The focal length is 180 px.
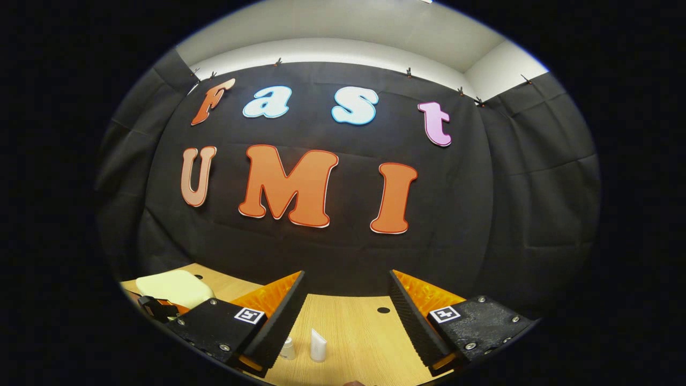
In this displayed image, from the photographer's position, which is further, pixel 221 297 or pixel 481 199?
pixel 481 199

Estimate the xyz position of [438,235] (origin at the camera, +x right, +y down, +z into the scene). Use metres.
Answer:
(0.424, 0.186, 0.670)

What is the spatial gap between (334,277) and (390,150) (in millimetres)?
635

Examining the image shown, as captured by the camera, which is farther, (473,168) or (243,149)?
(473,168)

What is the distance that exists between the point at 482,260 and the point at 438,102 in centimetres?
102.3

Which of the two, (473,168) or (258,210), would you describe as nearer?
(258,210)

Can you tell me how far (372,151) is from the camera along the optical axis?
2.100 feet

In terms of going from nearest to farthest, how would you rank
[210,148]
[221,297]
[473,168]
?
[221,297] → [210,148] → [473,168]

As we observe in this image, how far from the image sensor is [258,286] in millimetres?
626

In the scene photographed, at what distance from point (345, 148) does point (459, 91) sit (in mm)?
870

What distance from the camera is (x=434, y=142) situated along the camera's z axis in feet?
2.161

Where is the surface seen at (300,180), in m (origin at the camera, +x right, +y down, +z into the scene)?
(-0.155, -0.074, 0.613)

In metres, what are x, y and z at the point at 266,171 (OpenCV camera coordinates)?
(-0.293, -0.116, 0.602)

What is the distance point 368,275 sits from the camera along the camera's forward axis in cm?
65.8

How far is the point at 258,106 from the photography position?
1.990 ft

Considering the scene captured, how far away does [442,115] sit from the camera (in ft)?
2.157

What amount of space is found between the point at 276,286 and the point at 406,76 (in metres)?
1.058

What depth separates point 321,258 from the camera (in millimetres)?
638

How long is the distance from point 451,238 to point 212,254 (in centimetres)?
113.7

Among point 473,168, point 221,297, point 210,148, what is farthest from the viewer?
point 473,168

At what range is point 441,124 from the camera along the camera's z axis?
0.659 meters

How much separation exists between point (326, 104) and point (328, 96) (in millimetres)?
56

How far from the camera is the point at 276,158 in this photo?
0.606 metres
